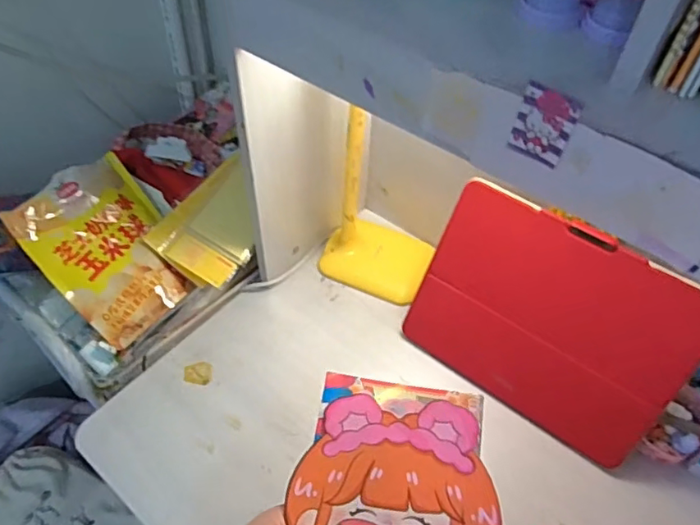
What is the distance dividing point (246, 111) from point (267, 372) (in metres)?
0.32

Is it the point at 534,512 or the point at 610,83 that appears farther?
the point at 534,512

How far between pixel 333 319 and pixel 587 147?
18.00 inches

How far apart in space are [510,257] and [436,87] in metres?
0.30

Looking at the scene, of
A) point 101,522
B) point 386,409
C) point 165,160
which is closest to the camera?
point 386,409

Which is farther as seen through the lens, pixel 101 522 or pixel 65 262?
pixel 101 522

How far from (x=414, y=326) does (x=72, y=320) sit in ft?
1.38

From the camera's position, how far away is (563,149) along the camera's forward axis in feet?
1.13

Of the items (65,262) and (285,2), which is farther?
(65,262)

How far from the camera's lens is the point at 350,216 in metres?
0.76

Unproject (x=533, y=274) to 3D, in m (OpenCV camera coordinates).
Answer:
(0.204, 0.013, 0.619)

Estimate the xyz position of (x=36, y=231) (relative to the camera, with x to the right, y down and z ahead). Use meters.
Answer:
(-0.361, -0.035, 0.624)

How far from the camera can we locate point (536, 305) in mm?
629

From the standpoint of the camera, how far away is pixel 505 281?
63.9 centimetres

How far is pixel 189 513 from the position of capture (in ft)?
1.91

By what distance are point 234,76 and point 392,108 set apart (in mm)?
189

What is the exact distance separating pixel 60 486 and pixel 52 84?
2.088 feet

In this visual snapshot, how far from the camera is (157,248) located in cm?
69.2

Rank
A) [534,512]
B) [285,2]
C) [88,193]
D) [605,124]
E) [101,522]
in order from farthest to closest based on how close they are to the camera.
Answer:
[101,522]
[88,193]
[534,512]
[285,2]
[605,124]

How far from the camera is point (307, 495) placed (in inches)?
17.38

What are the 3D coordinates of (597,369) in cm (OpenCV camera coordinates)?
(27.1, 11.7, 61.1)

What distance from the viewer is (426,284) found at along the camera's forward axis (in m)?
0.69

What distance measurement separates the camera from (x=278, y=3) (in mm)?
428
